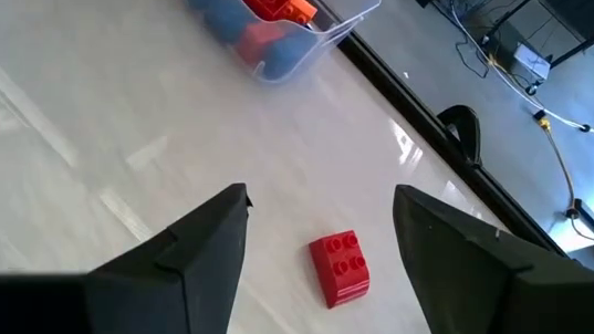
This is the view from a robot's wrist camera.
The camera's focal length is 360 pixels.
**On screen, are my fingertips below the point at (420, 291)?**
No

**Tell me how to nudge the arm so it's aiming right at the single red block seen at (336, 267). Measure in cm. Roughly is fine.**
Right 2 cm and down 12 cm

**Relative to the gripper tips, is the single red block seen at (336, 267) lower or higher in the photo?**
Lower

